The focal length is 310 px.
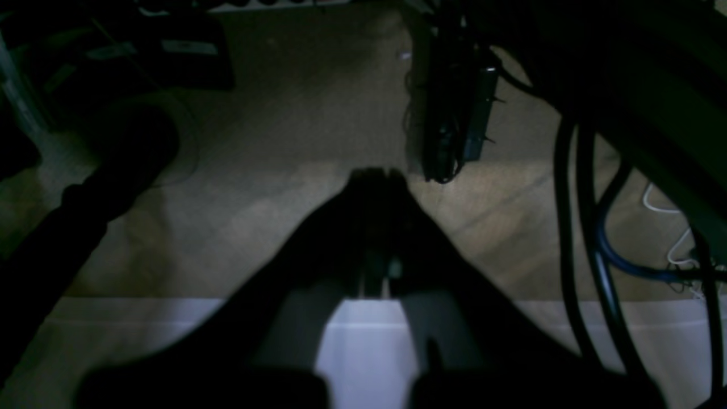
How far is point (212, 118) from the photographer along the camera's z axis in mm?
647

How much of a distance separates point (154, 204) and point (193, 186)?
144 millimetres

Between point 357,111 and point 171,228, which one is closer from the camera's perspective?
point 357,111

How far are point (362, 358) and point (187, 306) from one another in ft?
2.086

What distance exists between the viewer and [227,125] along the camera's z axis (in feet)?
2.160

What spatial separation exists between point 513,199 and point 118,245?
3.774ft

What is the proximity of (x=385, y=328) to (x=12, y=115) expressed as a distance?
104.9 centimetres

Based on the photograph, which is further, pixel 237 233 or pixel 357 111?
pixel 237 233

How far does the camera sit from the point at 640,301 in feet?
3.720

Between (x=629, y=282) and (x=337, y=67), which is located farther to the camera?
(x=629, y=282)

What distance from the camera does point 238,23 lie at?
1.732 ft

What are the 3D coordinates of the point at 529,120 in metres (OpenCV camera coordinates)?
(0.338, -0.185, 0.651)

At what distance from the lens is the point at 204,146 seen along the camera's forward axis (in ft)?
2.278

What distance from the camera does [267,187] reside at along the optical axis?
765 millimetres

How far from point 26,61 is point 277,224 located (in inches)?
22.22

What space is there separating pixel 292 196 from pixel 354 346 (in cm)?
55.2

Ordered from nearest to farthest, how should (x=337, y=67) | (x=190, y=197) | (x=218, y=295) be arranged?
(x=337, y=67) → (x=190, y=197) → (x=218, y=295)

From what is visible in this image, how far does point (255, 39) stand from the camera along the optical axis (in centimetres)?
54.6

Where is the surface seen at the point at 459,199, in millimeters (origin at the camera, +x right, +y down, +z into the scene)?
(229, -21, 791)

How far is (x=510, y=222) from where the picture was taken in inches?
33.20

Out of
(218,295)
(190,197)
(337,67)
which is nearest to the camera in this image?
(337,67)

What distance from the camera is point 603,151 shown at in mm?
738

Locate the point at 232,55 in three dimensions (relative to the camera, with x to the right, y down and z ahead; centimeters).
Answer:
(-25.1, -27.9, 56.2)
